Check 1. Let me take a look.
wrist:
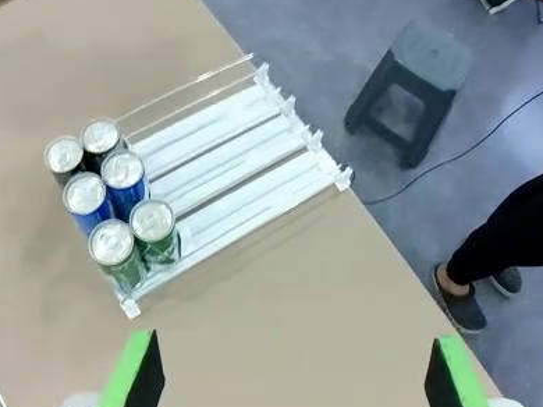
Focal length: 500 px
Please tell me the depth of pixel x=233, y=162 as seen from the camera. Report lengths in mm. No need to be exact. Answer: 756
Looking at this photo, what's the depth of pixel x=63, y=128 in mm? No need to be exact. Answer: 756
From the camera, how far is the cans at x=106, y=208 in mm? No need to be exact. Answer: 582
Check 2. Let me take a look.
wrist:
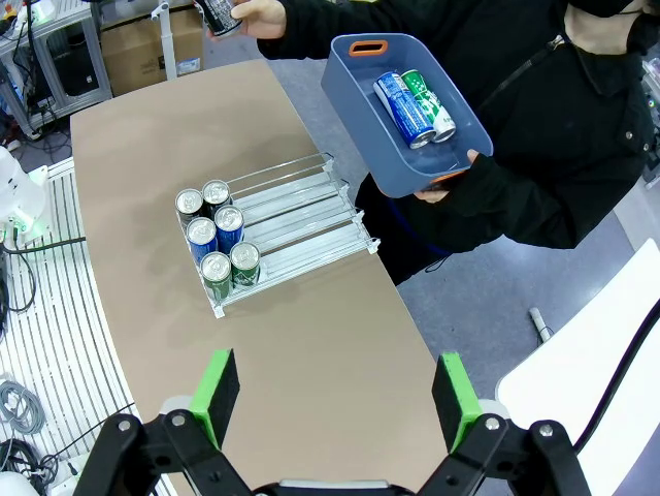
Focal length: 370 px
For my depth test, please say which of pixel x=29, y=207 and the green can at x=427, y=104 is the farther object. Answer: pixel x=29, y=207
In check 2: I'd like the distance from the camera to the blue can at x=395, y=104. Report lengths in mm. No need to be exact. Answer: 566
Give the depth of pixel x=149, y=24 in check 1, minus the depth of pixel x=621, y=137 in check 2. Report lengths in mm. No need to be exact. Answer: 403
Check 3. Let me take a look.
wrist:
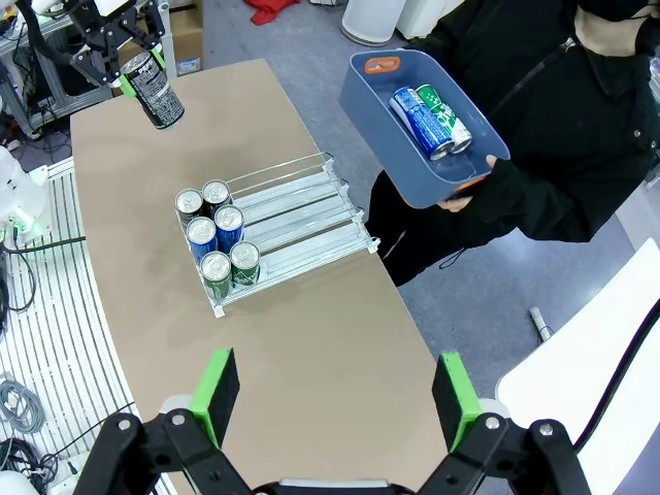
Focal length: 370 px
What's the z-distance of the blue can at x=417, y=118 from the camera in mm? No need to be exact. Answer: 590
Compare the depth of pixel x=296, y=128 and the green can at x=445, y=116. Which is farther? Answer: pixel x=296, y=128
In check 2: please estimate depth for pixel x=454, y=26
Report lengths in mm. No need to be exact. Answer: 601
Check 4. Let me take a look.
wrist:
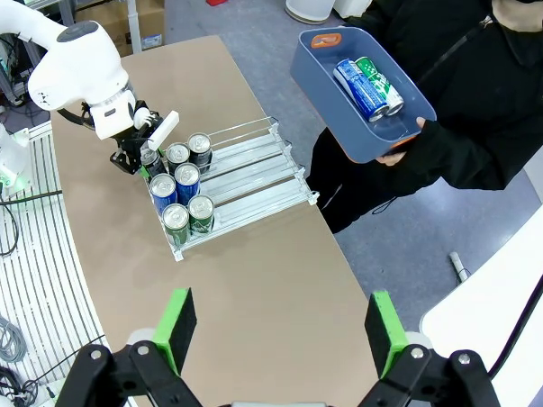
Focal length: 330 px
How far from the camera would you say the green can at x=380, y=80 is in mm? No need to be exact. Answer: 606
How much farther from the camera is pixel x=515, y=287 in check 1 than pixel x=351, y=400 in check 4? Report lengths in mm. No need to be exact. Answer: 993
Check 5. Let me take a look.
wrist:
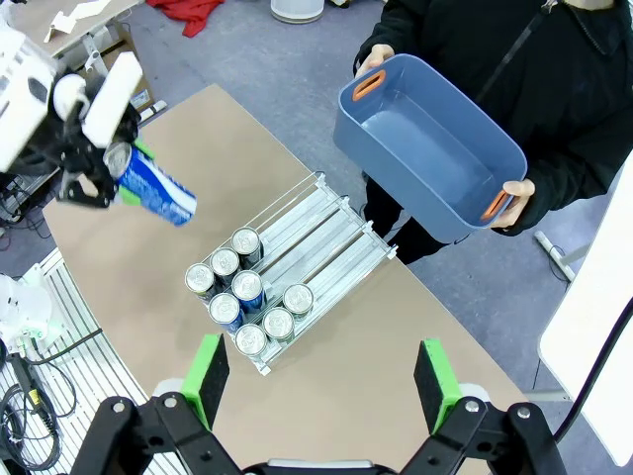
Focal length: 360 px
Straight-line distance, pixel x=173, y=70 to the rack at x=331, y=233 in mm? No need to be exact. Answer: 1933
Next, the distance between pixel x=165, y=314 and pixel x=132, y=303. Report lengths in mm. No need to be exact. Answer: 84
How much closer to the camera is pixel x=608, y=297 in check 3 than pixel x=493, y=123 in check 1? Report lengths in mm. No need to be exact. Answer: 1039
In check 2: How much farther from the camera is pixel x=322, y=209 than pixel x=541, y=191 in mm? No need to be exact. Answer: 263
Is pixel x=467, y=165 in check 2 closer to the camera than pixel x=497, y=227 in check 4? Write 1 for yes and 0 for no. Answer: 1
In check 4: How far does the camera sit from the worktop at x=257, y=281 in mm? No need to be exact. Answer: 724
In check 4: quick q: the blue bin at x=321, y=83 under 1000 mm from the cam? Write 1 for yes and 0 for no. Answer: 1
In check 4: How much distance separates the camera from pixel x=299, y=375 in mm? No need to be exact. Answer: 657
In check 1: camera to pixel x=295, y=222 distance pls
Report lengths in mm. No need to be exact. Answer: 730
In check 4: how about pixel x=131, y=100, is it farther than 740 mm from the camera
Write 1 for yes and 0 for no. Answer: 0
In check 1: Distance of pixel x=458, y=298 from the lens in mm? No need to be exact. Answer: 1569
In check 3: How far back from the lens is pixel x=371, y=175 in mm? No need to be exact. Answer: 2023
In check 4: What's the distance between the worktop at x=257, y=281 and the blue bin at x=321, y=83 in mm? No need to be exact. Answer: 447
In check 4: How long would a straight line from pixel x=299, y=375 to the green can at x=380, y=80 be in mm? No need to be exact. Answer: 659
